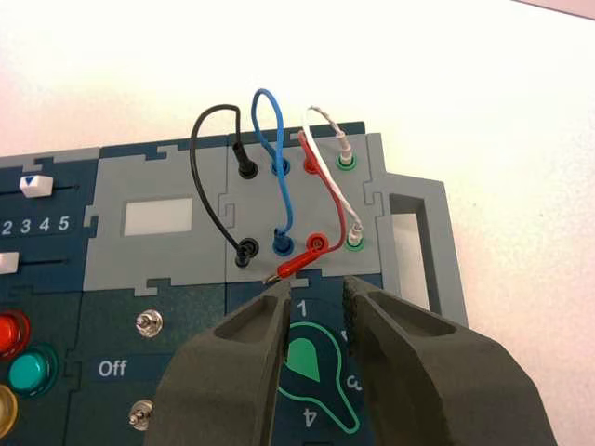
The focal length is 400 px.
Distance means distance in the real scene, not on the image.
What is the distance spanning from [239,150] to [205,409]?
0.197 meters

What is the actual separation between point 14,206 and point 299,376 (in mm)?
244

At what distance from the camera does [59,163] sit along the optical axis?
29.7 centimetres

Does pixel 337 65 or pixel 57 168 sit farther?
pixel 337 65

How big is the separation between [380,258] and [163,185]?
0.160m

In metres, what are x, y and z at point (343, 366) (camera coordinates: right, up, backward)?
(0.025, -0.078, -0.215)

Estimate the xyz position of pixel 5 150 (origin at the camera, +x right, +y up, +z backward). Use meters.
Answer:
(-0.311, 0.078, -0.415)

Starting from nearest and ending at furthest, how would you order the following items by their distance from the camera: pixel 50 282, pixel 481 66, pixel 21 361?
pixel 21 361
pixel 50 282
pixel 481 66

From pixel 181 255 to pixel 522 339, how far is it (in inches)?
10.34

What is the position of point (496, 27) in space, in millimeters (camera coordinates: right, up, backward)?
(199, 195, -391)

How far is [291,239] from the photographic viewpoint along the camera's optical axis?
0.260m

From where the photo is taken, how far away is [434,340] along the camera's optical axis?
0.283 ft

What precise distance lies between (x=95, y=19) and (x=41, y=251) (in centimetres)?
31.9

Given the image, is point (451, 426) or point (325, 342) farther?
point (325, 342)

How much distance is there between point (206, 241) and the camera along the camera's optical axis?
0.266m

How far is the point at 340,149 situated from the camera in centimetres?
27.5

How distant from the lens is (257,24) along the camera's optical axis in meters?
0.425

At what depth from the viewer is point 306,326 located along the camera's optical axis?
0.731 ft

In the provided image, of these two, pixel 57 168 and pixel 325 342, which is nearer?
pixel 325 342

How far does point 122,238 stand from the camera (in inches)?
10.75

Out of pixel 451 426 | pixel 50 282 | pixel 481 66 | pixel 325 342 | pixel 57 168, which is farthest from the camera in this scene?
pixel 481 66

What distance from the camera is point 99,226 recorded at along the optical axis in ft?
0.911

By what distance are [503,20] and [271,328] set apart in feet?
1.417
